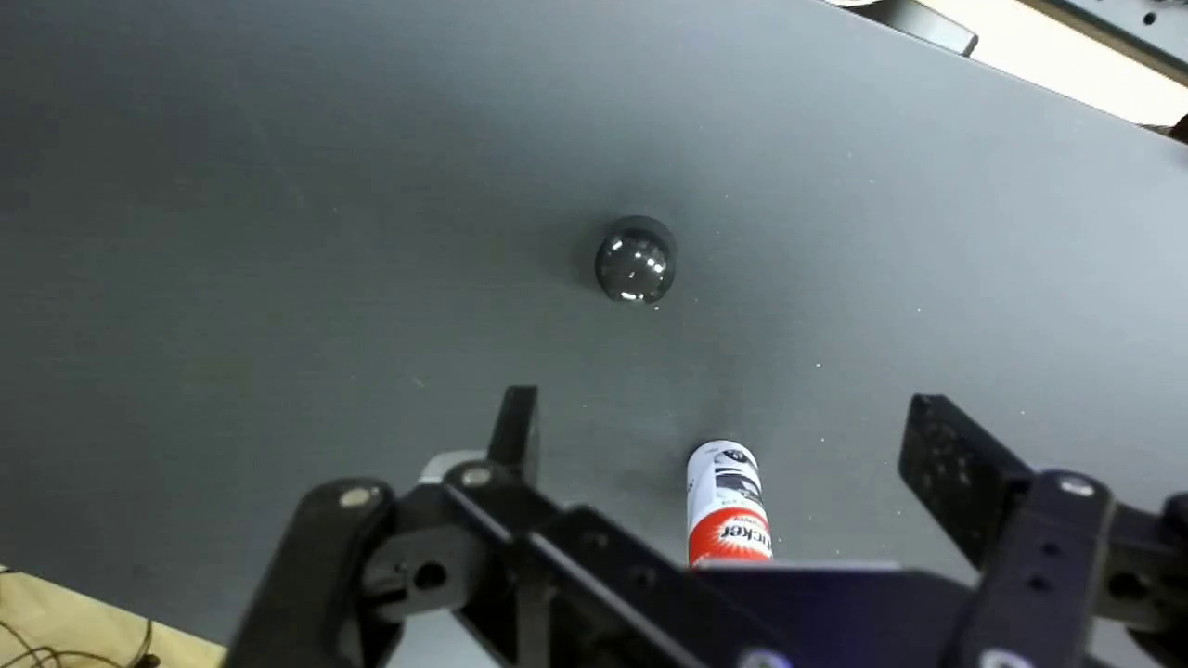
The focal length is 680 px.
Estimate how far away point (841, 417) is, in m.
0.496
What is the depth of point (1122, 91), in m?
0.404
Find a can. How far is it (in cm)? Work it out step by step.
Pixel: (728, 502)
Edges: (687, 503), (761, 499)
Apparent span = √((761 − 687)² + (503 − 499)²) = 74 px
Real span ≈ 4.9 cm
Depth = focal length × real span ÷ apparent span = 680 × 4.9 ÷ 74 = 45.0 cm
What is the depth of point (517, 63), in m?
0.432
